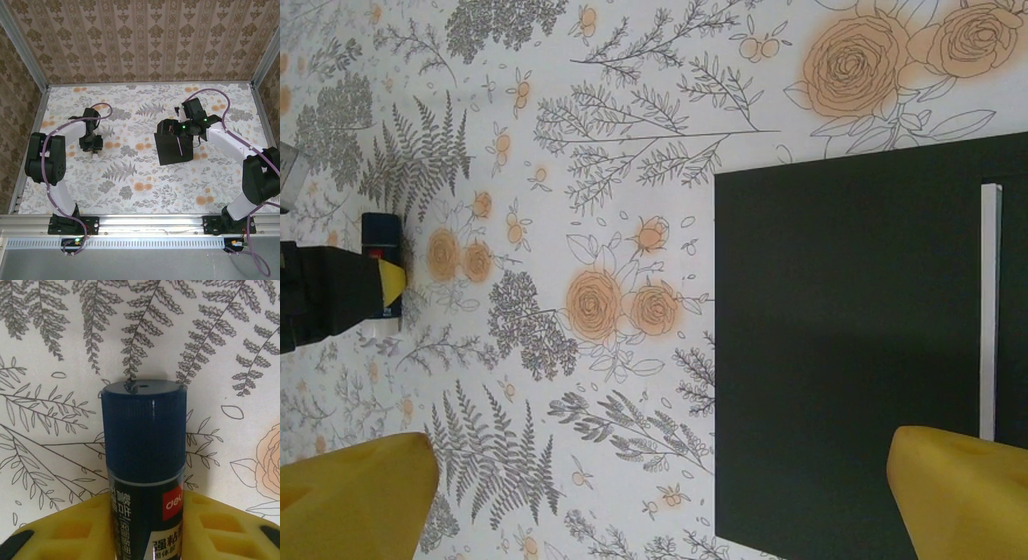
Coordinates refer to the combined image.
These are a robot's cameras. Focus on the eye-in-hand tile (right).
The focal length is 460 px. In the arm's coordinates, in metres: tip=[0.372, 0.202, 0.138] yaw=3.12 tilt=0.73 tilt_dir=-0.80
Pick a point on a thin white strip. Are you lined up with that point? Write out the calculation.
Thin white strip: at (988, 315)
Spot straight below the gripper: (811, 371)
Offset right in the picture ≈ 0.064 m
Offset up in the picture ≈ 0.023 m
Picture right, in the arm's axes = (cos(yaw), sin(yaw)) = (cos(3.12), sin(3.12)) = (-1.000, 0.022)
Picture up, in the arm's axes = (-sin(yaw), cos(yaw)) = (-0.022, -1.000)
Move = offset right · picture right + offset up · picture up = 0.064 · (-1.000, 0.022) + 0.023 · (-0.022, -1.000) = (-0.065, -0.022) m
New position = tip + move = (0.372, 0.202) + (-0.065, -0.022) = (0.307, 0.180) m
Distance to move = √((-0.065)² + (-0.022)²) = 0.069 m
Lined up (within 0.02 m)? 0.069 ≥ 0.02, so no
